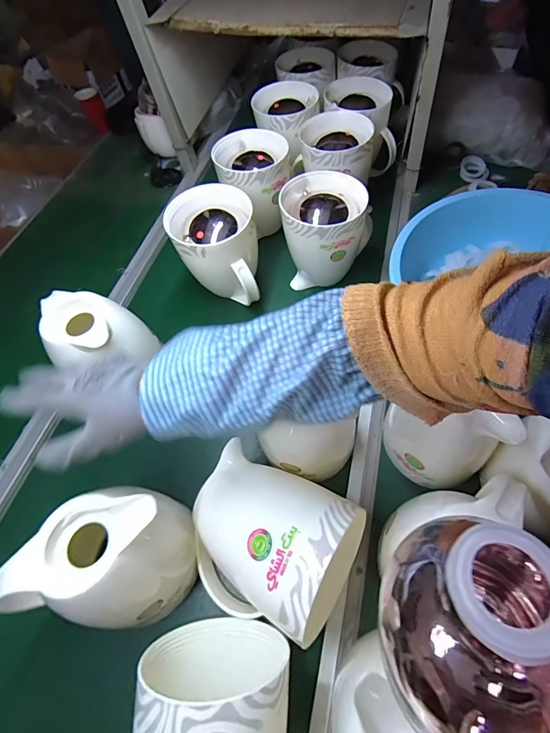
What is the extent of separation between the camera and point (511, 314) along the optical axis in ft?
0.750

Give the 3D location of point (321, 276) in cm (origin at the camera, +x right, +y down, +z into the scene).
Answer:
(9.4, -18.3, 71.9)

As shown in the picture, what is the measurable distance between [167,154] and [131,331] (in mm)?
641

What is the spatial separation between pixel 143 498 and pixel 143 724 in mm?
182

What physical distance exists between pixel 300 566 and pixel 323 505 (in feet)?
0.214

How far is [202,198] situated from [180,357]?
0.423 metres

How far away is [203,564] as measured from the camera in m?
0.549

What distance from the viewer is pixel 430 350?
0.888ft

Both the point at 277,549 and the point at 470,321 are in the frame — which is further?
the point at 277,549

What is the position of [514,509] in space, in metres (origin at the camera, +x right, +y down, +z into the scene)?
(0.239, 0.137, 0.379)

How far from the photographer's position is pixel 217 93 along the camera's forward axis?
1.006m

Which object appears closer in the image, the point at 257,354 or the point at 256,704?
the point at 257,354

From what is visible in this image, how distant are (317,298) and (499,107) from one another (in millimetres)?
878

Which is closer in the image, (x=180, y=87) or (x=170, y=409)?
(x=170, y=409)

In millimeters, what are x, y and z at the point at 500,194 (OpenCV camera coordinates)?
(402, -309, 607)

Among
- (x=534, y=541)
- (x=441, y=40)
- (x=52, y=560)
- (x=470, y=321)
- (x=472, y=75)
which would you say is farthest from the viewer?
(x=472, y=75)

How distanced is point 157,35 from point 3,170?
1.027m

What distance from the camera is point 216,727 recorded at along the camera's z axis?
1.238 feet

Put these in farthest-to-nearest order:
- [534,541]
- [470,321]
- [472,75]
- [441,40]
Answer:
[472,75]
[441,40]
[470,321]
[534,541]

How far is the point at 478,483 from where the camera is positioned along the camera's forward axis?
1.764ft

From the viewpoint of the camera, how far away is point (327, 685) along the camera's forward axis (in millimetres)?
498

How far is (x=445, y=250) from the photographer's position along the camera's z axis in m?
0.691

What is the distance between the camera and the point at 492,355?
240 mm
